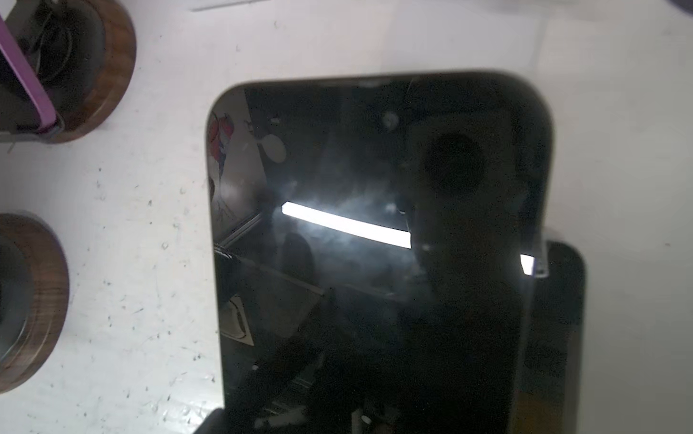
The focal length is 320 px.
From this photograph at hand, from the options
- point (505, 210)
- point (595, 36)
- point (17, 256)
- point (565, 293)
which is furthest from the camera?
point (17, 256)

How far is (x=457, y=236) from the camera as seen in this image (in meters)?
0.061

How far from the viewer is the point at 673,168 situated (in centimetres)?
13.6

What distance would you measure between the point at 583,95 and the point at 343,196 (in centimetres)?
14.3

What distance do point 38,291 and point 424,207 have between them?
21.2 cm

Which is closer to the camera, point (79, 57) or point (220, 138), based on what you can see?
point (220, 138)

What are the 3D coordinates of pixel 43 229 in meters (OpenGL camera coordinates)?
(-0.173, -0.007, -0.184)

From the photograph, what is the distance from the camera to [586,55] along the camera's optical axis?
0.498 ft

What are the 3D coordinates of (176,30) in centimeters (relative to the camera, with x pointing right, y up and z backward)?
(-10.0, 10.1, -19.6)

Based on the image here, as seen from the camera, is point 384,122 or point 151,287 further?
point 151,287

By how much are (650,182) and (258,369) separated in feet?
0.559

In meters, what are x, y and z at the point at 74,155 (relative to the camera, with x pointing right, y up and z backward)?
(-0.159, 0.033, -0.192)

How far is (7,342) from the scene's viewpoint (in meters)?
0.164

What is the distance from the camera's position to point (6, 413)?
0.550ft

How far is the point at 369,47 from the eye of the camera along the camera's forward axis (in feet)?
0.565

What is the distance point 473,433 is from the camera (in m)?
0.064

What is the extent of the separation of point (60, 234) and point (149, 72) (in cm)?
10.1

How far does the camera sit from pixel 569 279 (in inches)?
4.91

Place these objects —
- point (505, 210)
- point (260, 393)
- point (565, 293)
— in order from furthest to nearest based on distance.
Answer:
1. point (565, 293)
2. point (260, 393)
3. point (505, 210)

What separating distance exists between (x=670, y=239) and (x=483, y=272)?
130 mm

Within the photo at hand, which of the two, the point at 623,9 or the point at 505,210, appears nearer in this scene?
the point at 505,210

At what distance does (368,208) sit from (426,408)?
4.2 centimetres

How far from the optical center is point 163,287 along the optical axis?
0.544 ft
